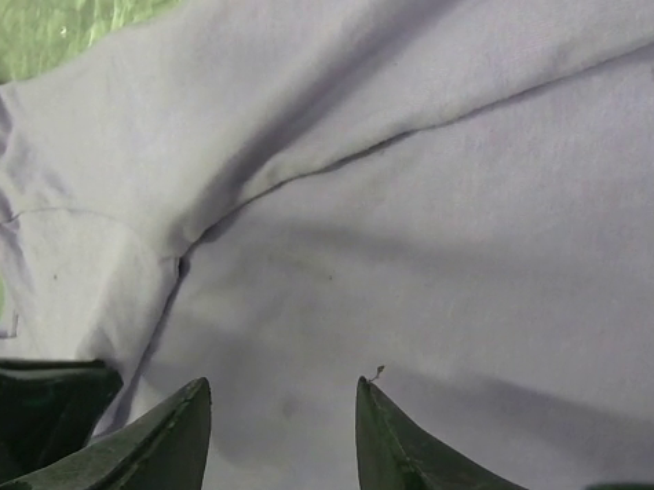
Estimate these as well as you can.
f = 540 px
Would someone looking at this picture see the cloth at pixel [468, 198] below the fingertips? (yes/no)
No
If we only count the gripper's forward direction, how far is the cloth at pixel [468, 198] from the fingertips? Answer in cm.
4.5
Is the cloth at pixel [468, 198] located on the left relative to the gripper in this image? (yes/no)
No
